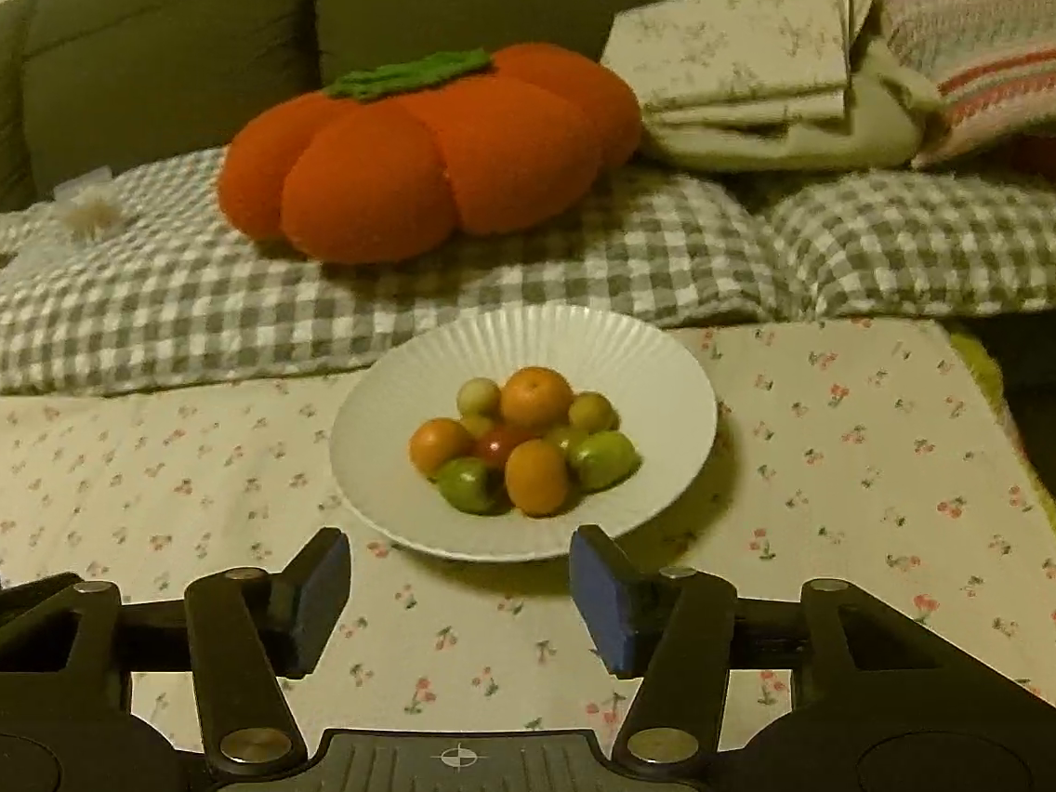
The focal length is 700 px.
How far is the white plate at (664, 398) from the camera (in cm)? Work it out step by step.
Real size ~ 20.8 cm
Edges: (331, 465), (716, 401)
Apparent size = sqrt((716 - 331)**2 + (465 - 401)**2) = 390 px
Depth = focal length * real size / apparent size = 700 * 20.8 / 390 = 37.3 cm
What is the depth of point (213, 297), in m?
0.53
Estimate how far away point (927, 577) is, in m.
0.27
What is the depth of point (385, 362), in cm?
44.0
